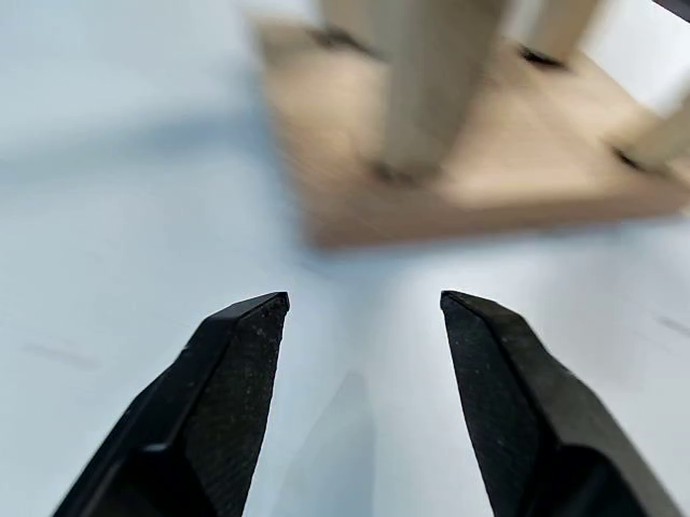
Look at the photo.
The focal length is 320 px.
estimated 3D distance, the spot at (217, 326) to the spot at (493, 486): 0.066 m.
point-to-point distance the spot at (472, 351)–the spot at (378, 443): 0.061 m.
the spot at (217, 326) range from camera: 0.069 m.
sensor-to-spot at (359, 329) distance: 0.136 m.
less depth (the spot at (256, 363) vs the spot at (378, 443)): The spot at (256, 363).
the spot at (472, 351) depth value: 0.076 m.
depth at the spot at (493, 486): 0.066 m.
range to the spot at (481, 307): 0.076 m.
